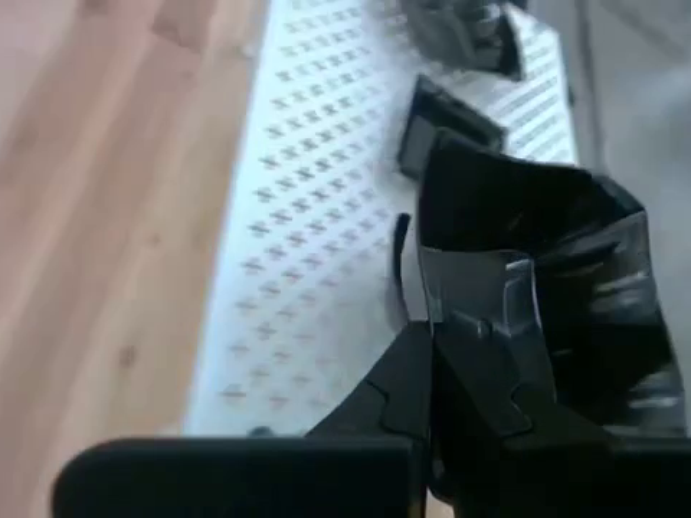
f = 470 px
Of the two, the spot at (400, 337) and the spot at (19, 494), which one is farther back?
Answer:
spot at (19, 494)
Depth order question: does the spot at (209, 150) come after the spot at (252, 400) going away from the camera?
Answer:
Yes.
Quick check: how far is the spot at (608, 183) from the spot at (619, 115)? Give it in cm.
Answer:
278.9
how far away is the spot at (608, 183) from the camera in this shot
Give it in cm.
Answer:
13.0
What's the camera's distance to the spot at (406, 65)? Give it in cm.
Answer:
26.8
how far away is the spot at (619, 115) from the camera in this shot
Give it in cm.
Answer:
241.5
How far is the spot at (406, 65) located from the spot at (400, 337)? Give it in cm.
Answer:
21.6
